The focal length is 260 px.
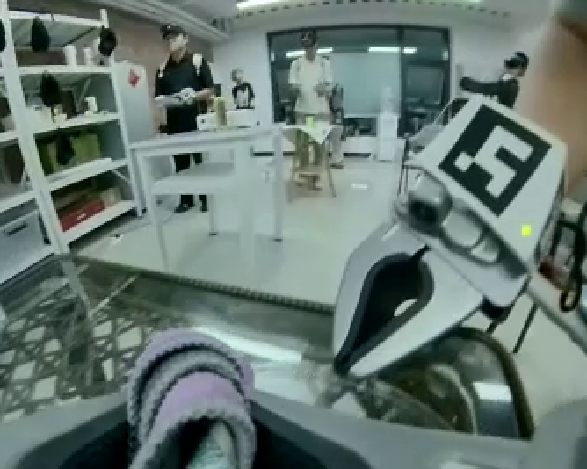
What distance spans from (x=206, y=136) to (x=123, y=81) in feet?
5.636

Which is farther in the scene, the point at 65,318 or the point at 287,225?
the point at 287,225

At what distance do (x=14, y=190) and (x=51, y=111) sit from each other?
654mm

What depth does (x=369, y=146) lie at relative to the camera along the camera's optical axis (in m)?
4.822

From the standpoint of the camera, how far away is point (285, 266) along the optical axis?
1.639m

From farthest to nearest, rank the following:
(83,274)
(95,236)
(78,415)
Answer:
(95,236) → (83,274) → (78,415)

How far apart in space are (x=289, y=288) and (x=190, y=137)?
90.6 centimetres

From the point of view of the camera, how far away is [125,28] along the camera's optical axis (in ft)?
8.033

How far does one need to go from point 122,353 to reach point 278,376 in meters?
0.147

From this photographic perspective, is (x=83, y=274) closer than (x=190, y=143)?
Yes

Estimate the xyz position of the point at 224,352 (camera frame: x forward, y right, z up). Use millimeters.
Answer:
(81, -21, -39)

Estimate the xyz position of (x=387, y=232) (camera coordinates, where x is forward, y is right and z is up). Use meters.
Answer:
(0.214, 0.072, 0.002)

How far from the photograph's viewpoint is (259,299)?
0.283 metres

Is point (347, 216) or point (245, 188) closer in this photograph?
point (245, 188)

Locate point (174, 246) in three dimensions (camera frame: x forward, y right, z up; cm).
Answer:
(175.8, -83.0, -8.0)

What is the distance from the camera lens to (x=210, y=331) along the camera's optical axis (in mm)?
240

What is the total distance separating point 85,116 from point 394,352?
234.4cm

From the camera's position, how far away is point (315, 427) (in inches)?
2.76

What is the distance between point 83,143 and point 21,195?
83.5cm

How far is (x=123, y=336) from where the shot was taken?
21.5 cm

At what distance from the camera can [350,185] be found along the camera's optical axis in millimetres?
3251

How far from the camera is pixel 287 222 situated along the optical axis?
2207 mm

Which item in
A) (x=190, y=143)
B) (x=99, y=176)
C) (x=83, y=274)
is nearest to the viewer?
(x=83, y=274)
